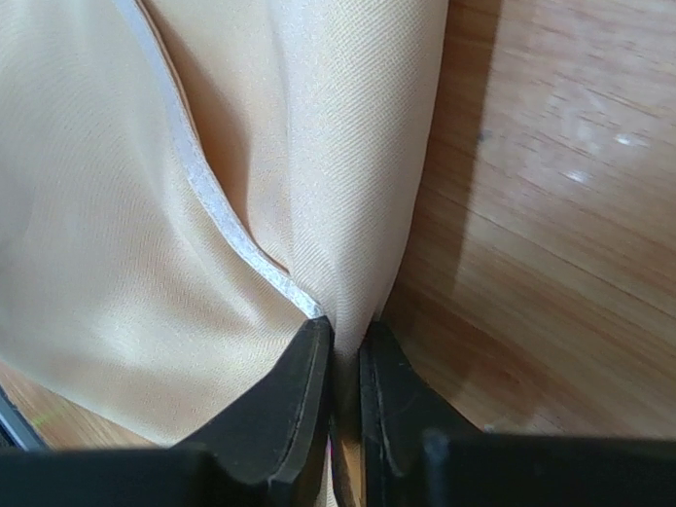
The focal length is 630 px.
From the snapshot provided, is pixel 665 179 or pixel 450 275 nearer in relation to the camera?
pixel 665 179

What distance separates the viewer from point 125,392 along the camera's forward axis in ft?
0.714

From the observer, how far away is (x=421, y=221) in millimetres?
131

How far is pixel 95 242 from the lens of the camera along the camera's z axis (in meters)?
0.212

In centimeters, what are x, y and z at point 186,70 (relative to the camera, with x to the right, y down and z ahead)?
(-3.9, -4.7, 16.3)

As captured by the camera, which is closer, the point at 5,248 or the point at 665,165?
the point at 665,165

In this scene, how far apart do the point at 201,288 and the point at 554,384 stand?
0.327ft

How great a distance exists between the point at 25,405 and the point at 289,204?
0.331 metres

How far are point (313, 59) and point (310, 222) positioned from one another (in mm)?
33

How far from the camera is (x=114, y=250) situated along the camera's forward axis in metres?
0.206

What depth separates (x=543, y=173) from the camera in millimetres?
109

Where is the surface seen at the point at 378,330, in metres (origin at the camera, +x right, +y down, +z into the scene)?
(0.008, 0.016, 0.130)

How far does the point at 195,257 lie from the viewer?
0.177 m

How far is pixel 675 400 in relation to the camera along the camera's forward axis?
0.107 m

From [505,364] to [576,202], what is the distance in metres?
0.039

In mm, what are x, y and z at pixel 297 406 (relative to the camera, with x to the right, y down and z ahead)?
(-6, 22, 91)

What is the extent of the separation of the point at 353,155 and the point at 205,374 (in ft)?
0.311

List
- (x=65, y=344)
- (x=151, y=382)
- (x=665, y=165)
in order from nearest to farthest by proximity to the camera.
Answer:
(x=665, y=165) < (x=151, y=382) < (x=65, y=344)

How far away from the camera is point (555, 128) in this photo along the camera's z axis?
105mm

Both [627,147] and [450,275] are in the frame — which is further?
[450,275]

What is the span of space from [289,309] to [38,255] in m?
0.134

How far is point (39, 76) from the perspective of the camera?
21.3 cm

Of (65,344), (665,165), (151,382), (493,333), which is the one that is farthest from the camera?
(65,344)
